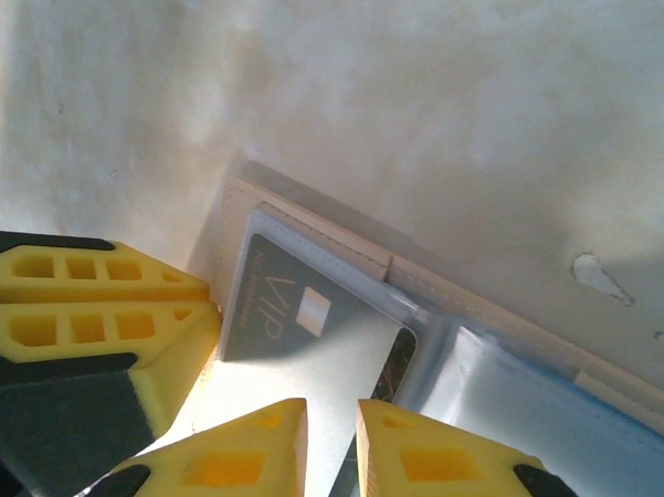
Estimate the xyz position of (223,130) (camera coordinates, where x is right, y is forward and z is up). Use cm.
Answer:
(-3.4, 13.9, 3.7)

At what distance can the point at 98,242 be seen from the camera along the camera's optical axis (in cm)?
14.2

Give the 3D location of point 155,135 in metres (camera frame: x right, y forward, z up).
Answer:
(-0.066, 0.163, 0.042)

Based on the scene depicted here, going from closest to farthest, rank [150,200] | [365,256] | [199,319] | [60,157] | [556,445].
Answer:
[556,445] → [365,256] → [199,319] → [150,200] → [60,157]

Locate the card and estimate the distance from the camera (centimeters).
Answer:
(297, 313), 11.1 centimeters

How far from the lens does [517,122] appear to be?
0.281 feet

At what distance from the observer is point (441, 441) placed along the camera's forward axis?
71 millimetres

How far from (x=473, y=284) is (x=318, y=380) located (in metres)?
0.045

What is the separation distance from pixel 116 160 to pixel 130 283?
2.97 inches

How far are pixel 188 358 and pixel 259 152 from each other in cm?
6.5

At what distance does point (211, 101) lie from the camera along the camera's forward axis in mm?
141

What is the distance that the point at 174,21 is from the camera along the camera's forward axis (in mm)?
148

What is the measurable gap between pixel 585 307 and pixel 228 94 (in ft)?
0.372

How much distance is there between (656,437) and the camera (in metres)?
0.075

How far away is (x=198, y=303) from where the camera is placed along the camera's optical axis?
0.140 meters

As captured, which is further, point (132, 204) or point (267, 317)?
point (132, 204)

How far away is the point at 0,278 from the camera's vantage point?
113 mm

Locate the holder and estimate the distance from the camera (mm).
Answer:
(229, 230), 142 mm

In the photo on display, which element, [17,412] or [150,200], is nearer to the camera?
[17,412]
